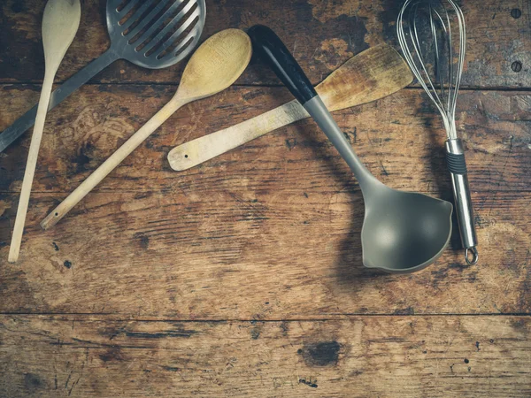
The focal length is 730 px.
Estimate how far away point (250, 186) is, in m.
0.821
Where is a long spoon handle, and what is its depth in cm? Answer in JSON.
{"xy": [31, 167], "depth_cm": 78.3}
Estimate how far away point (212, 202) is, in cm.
81.9
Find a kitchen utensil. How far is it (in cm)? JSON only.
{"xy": [387, 207], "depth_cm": 80.0}
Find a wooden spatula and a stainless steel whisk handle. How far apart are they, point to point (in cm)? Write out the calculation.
Wooden spatula: pixel (333, 92), depth ~ 82.0 cm
Stainless steel whisk handle: pixel (462, 198), depth ~ 79.6 cm
Offset across the image ~ 18.2 cm
Depth offset = 82.0 - 79.6 = 2.4 cm
Distance = sqrt(offset across the image**2 + depth offset**2) = sqrt(18.2**2 + 2.4**2) = 18.4 cm
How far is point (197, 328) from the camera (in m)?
0.812
